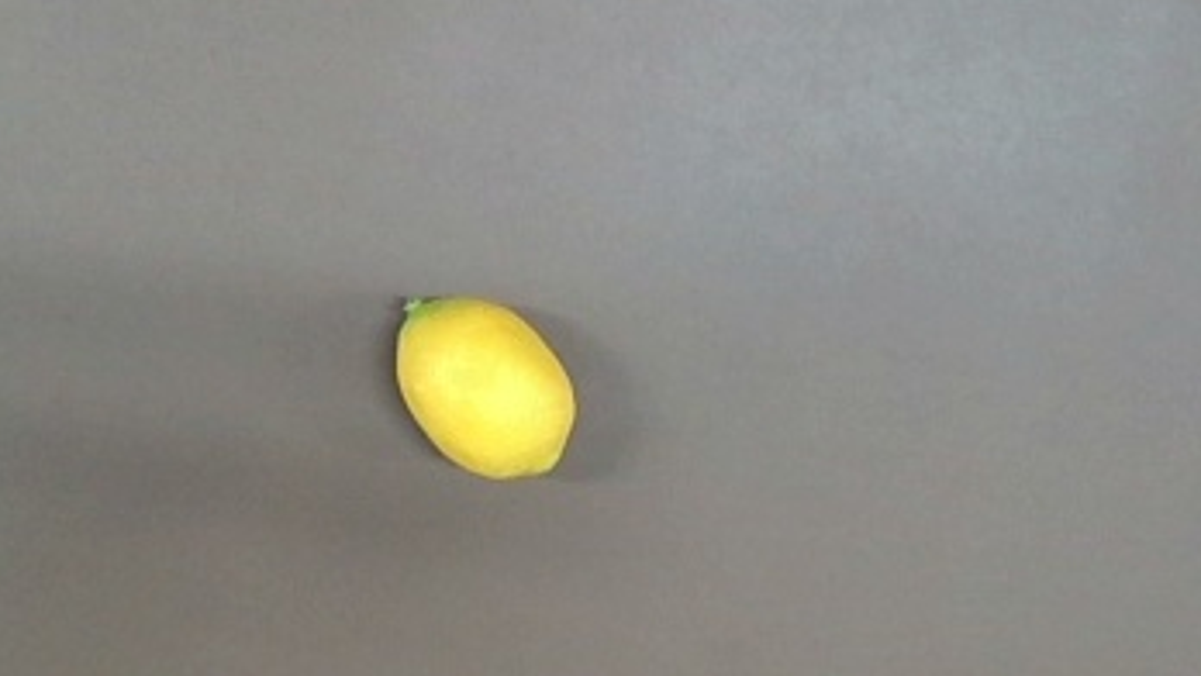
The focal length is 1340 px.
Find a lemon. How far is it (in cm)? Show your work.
Position in the image: (481, 381)
Edge pixels: (486, 301), (486, 474)
Span in the image = 474 - 301 = 173 px
Real span ≈ 7.3 cm
Distance from the camera = focal length · real span / span in the image = 1340 · 7.3 / 173 = 56.5 cm
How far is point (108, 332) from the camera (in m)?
0.607
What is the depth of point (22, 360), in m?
0.608
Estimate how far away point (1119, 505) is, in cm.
60.7
